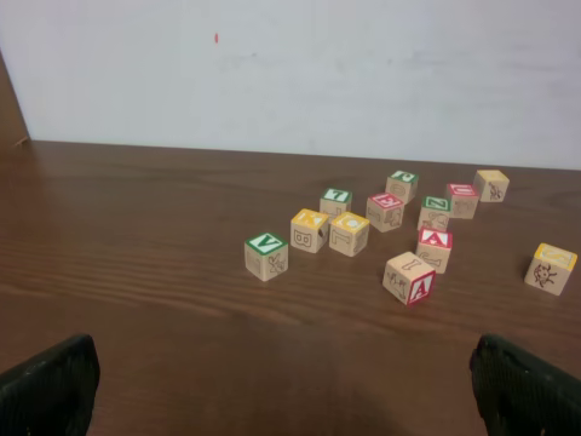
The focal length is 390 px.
<question>What's the distance to the spot at pixel (49, 331) from the camera position? [millimetres]</question>
<answer>308</answer>
<question>What's the spatial distance between the spot at pixel (406, 78) and the plain white wall at (375, 61)? [millimetres]</question>
<answer>49</answer>
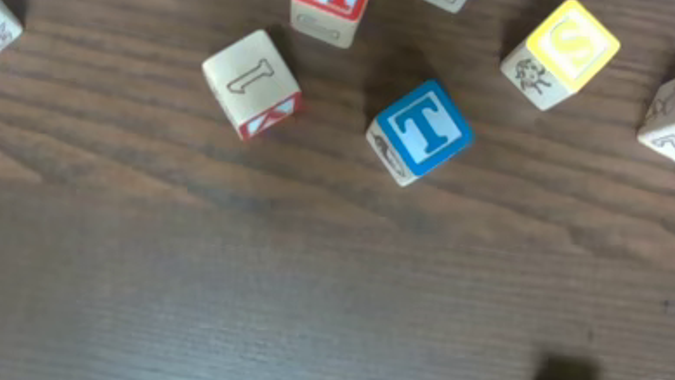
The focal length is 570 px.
<question>What's the distance to the spot at pixel (674, 127) from the camera position? [millimetres]</question>
<answer>246</answer>
<question>What's the spatial distance between the spot at pixel (309, 157) and the spot at pixel (125, 39)? [millimetres]</question>
<answer>99</answer>
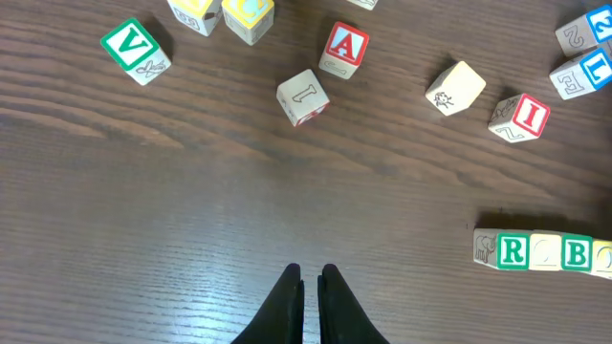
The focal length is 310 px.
<question>What's the distance to the block at (345, 48) from the camera position? [millimetres]</question>
<answer>242</answer>
<question>What's the spatial distance between the block at (345, 48) and the spot at pixel (208, 22)? [millimetres]</question>
<answer>109</answer>
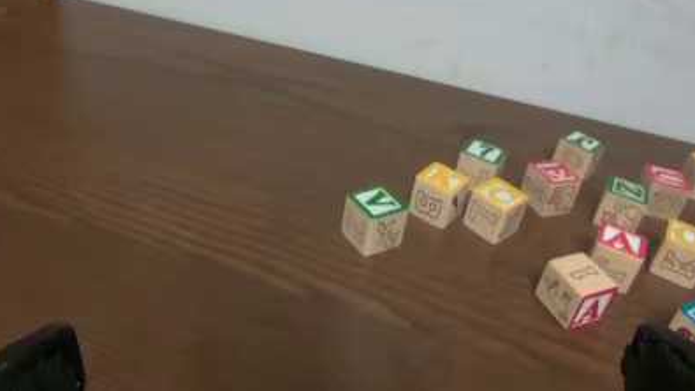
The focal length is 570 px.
<question>What's the distance to the spot at pixel (60, 85) from the camera position? [millimetres]</question>
<answer>496</answer>
<question>What's the spatial distance between the spot at pixel (13, 376) and the spot at pixel (592, 376)? [millimetres]</question>
<answer>305</answer>
